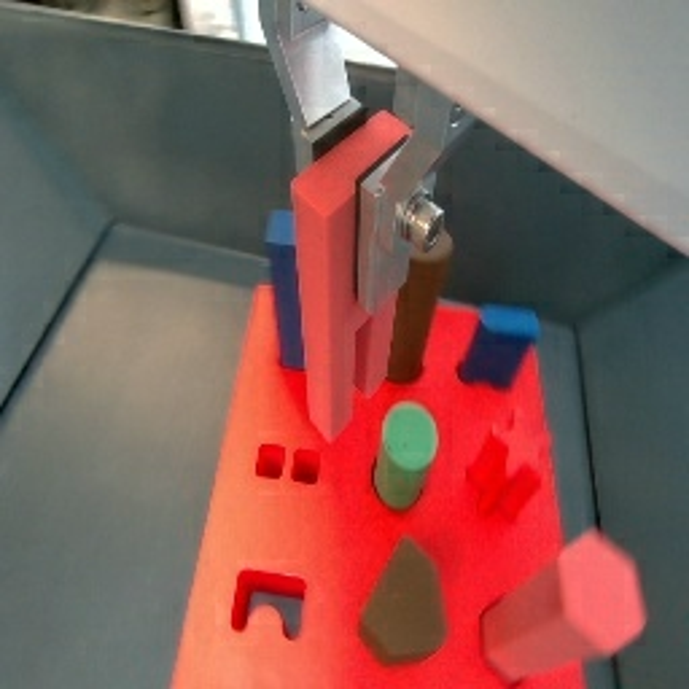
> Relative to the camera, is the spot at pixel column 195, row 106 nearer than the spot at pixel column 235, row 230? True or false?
true
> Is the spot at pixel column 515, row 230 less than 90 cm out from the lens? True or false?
true
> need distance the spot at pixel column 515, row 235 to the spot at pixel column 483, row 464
~18.0 cm
